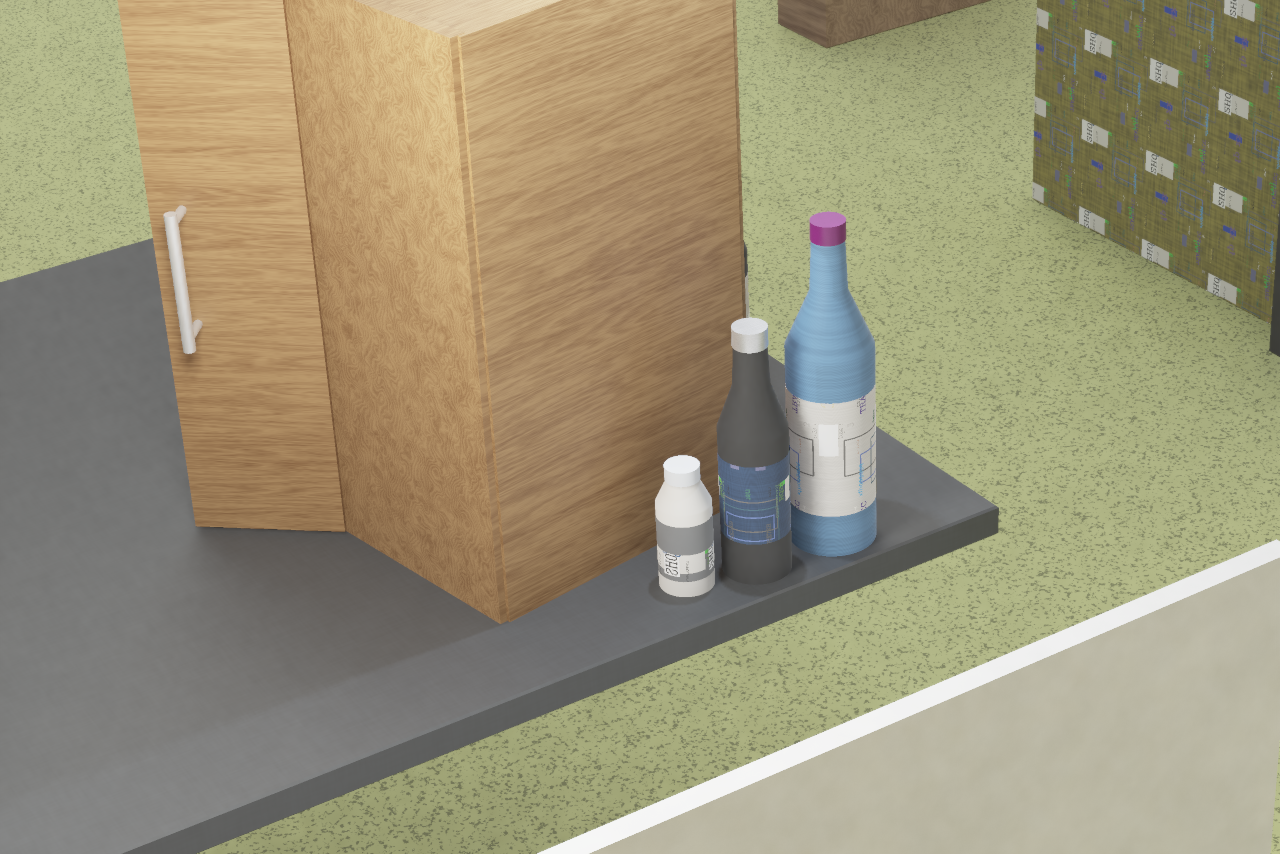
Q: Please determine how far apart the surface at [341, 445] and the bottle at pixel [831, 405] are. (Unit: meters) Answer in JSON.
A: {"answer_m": 0.43}
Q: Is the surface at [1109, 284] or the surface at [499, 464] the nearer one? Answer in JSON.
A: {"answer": "surface at [499, 464]"}
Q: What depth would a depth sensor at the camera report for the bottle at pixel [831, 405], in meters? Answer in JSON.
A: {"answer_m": 2.31}
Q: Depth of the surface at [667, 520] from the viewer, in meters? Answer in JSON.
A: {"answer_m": 2.31}
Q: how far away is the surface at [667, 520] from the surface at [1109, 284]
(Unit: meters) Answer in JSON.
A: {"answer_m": 2.11}
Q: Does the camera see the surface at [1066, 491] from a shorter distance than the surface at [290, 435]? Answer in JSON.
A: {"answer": false}
